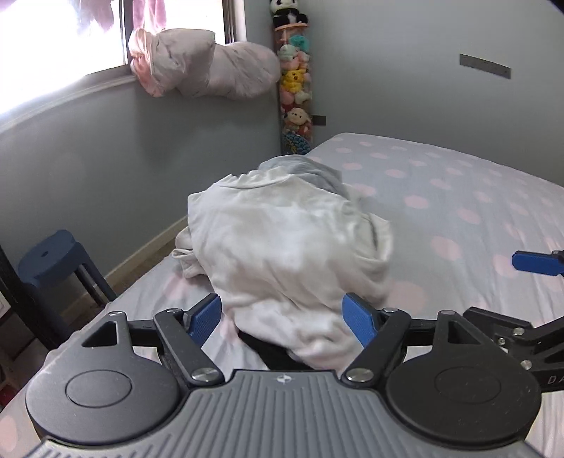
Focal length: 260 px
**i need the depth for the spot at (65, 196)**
84 cm

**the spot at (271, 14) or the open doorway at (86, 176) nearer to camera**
Open doorway not found

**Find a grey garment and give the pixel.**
(303, 169)

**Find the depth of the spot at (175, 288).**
46 cm

